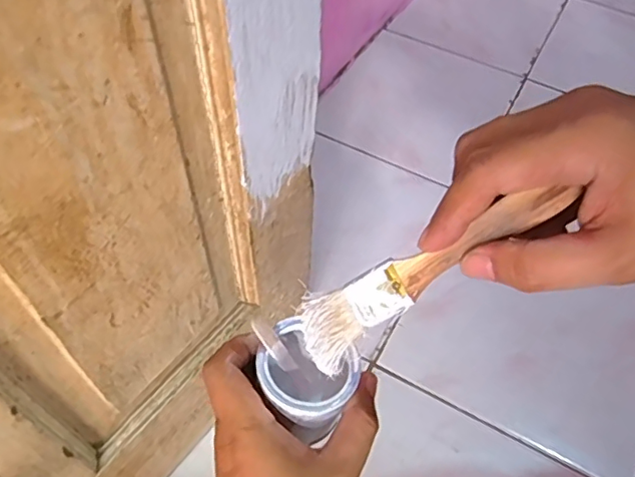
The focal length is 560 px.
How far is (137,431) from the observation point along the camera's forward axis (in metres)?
0.457

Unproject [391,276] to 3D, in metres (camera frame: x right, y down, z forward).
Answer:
(0.035, 0.018, 0.266)

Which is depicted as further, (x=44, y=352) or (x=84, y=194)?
(x=44, y=352)

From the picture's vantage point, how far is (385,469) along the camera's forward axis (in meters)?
0.582

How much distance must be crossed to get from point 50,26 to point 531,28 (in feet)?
3.394

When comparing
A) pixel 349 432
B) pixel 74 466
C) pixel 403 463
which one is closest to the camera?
pixel 349 432

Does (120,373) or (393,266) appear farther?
(120,373)

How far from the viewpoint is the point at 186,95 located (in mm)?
304

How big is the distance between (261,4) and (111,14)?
9.2cm

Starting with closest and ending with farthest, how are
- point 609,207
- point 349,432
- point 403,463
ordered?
1. point 609,207
2. point 349,432
3. point 403,463

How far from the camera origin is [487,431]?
2.012ft

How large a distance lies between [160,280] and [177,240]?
31mm

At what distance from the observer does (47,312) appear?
299 millimetres

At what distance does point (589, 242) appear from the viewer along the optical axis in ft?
0.736

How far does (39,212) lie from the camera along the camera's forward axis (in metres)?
0.259

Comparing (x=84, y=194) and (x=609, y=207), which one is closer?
(x=609, y=207)

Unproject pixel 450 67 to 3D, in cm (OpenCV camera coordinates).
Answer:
(23.4, -30.2, 98.8)

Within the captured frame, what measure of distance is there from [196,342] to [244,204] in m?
0.149

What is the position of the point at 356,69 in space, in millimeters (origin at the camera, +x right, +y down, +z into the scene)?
(67, -294, 975)

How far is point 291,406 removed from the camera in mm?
291

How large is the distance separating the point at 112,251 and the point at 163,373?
18.3 cm

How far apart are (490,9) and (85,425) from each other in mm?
1025

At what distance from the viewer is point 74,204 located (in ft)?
0.901
